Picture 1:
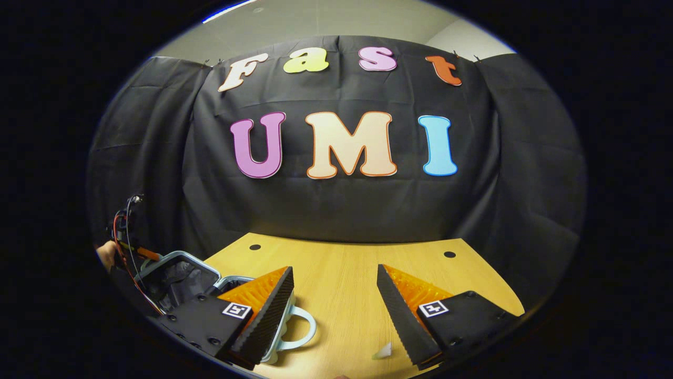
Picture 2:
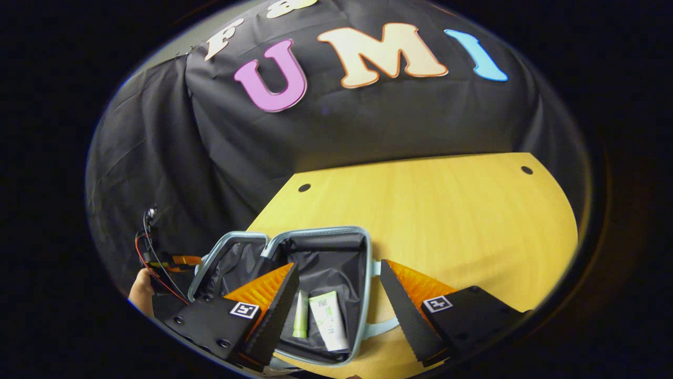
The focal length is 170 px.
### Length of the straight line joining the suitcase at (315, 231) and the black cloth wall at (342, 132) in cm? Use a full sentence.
Measured point to point, the suitcase at (315, 231) and the black cloth wall at (342, 132) are 40.1 centimeters apart.

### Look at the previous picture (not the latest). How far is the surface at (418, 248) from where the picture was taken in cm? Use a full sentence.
The depth of the surface at (418, 248) is 66.5 centimeters.

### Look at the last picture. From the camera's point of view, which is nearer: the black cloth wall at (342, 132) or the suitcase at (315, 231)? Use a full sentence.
Looking at the black cloth wall at (342, 132) and the suitcase at (315, 231), what sits nearer the lens is the suitcase.

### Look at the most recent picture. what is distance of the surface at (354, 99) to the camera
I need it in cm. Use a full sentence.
The surface at (354, 99) sits 46.0 centimeters from the camera.

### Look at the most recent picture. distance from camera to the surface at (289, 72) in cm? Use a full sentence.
The distance between the lens and the surface at (289, 72) is 40.4 centimeters.

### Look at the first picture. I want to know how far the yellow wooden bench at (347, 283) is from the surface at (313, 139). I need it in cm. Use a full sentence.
The straight-line distance between the yellow wooden bench at (347, 283) and the surface at (313, 139) is 60.9 centimeters.

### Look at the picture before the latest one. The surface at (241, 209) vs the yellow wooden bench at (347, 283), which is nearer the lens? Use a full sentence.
Checking the surface at (241, 209) against the yellow wooden bench at (347, 283), the one with less depth is the yellow wooden bench at (347, 283).

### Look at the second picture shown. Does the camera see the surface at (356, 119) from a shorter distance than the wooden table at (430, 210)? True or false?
false

